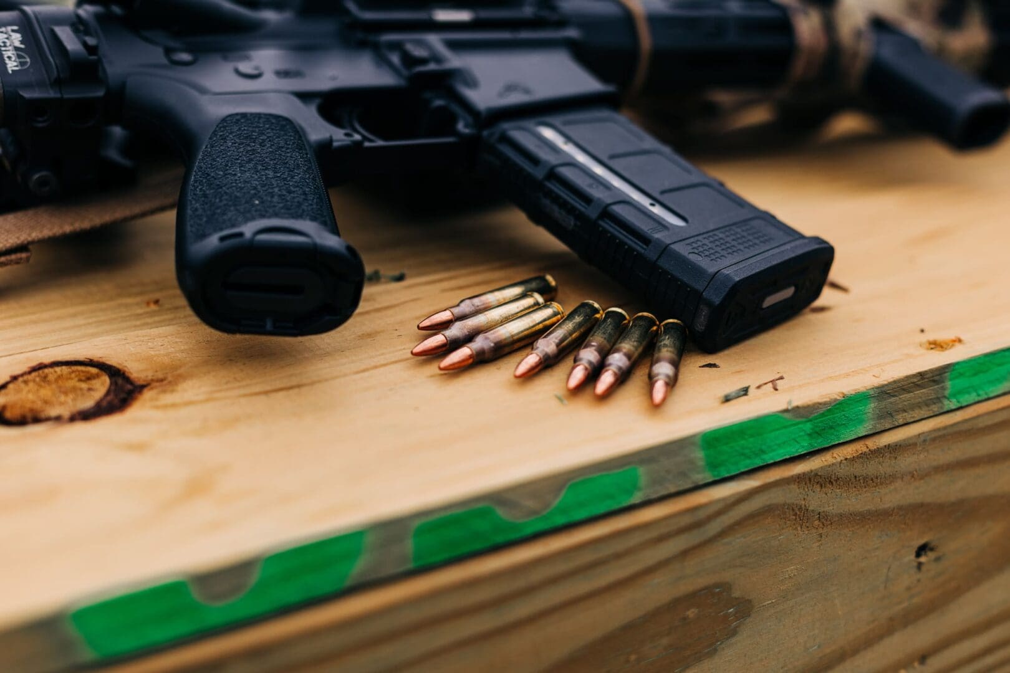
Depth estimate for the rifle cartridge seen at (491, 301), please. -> 457 mm
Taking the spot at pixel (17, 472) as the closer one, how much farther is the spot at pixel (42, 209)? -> 116 mm
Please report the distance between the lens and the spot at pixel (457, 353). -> 419 mm
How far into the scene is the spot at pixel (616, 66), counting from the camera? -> 593 mm
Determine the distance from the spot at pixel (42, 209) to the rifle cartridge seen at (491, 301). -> 175 mm
